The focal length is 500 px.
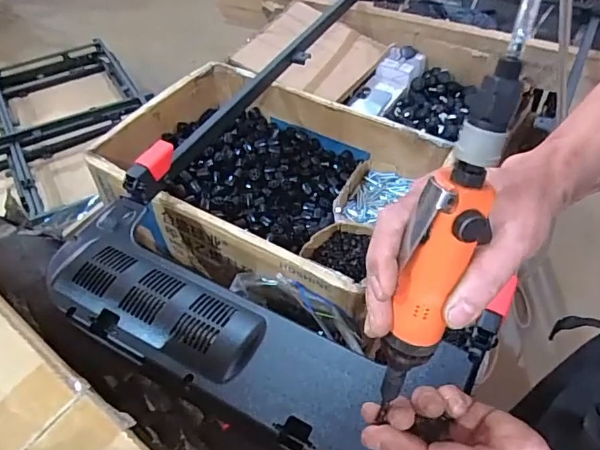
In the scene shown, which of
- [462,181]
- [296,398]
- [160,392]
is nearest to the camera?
[462,181]

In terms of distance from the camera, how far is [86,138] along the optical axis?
1972 mm

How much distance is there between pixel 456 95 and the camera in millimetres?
1056

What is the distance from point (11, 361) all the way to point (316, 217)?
2.243 feet

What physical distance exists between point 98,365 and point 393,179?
22.53 inches

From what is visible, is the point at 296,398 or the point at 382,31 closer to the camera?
the point at 296,398

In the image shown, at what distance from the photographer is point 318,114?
91.1 centimetres

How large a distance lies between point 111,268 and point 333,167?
0.487m

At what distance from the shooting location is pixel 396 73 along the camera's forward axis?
1.072m

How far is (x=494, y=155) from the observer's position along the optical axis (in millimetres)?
272

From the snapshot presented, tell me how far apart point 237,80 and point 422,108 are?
382mm

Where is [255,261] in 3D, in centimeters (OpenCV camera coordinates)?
(-6.2, 5.0, 68.8)

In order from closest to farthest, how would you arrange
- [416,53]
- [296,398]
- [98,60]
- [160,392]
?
[296,398], [160,392], [416,53], [98,60]

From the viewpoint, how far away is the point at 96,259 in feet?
1.879

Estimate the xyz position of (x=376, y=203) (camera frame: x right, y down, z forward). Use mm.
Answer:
(135, -39, 886)

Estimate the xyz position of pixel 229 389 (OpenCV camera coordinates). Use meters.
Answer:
(-0.067, 0.157, 0.475)

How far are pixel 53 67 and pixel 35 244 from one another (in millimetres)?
1933

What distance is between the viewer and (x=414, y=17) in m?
1.080

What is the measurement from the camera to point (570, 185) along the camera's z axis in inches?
13.82

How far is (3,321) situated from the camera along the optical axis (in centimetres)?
21.2

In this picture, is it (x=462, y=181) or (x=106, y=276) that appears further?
(x=106, y=276)

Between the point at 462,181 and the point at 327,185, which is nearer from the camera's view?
the point at 462,181

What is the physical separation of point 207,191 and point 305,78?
0.364m
